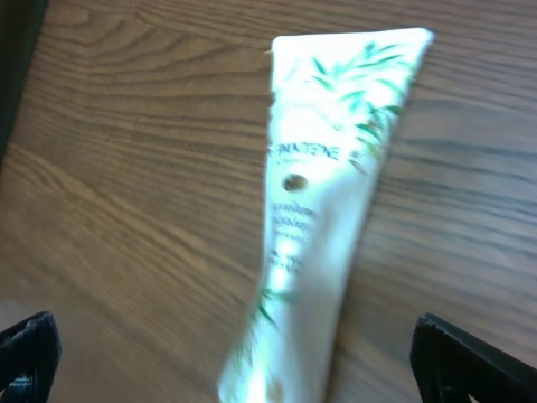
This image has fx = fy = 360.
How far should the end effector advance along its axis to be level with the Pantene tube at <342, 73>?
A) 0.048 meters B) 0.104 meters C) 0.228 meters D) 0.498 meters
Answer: B
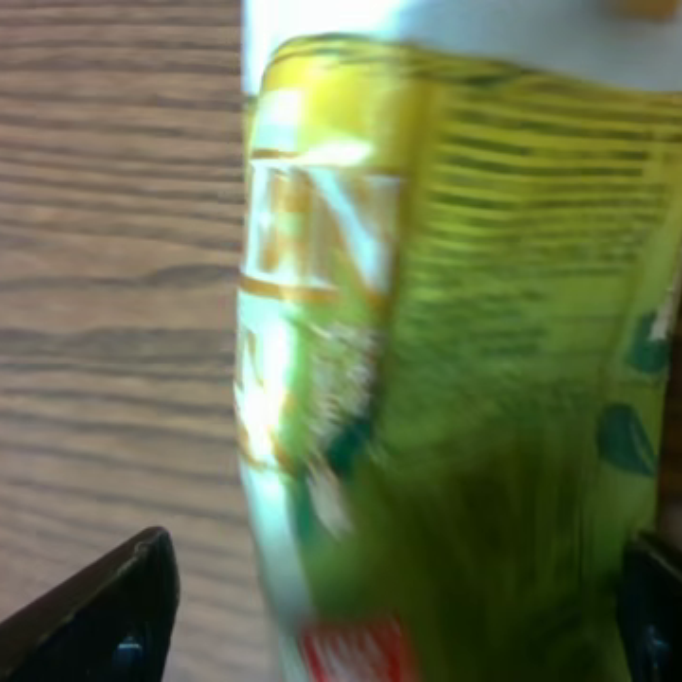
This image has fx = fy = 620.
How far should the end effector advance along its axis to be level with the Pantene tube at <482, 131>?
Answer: 0.005 meters
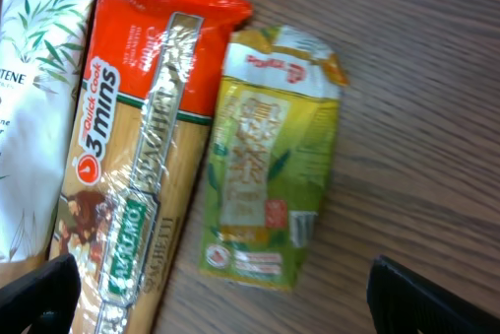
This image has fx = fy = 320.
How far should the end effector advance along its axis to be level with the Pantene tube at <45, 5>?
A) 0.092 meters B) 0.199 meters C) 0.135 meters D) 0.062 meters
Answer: C
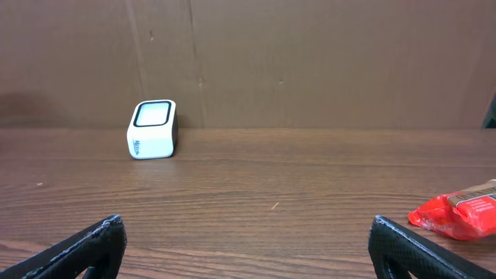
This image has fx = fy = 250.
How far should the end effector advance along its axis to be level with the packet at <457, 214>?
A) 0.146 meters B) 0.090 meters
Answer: A
